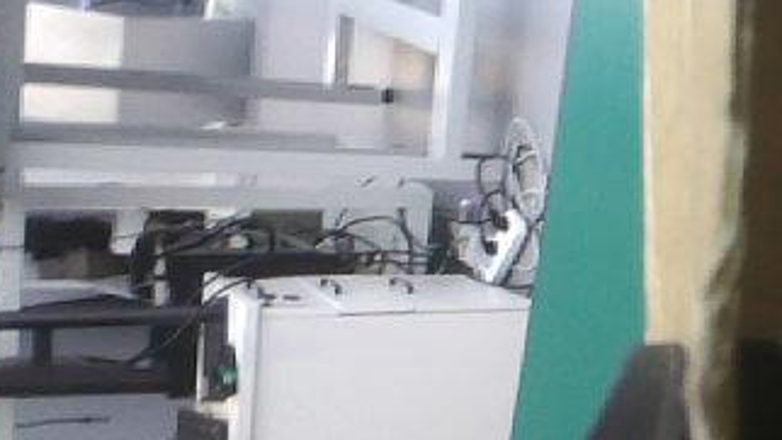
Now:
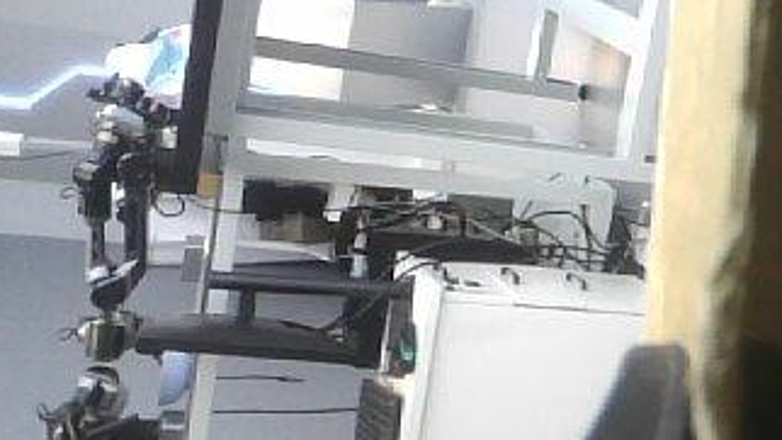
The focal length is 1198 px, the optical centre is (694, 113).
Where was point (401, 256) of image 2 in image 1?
[210, 277]
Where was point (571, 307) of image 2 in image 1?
[400, 311]
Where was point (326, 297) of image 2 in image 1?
[130, 328]
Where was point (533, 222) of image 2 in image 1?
[347, 231]
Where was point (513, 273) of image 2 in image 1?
[334, 283]
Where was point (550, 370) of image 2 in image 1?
[381, 376]
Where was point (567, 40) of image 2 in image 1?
[364, 43]
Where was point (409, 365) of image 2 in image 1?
[230, 388]
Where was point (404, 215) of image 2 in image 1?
[205, 236]
